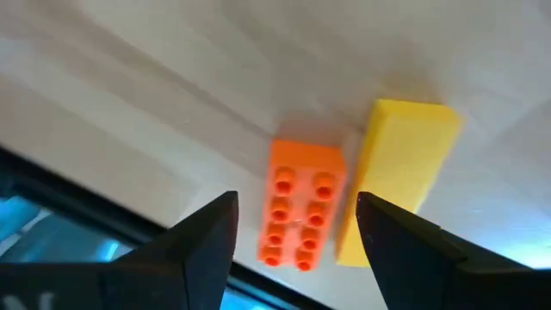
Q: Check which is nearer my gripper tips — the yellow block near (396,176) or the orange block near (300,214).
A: the orange block
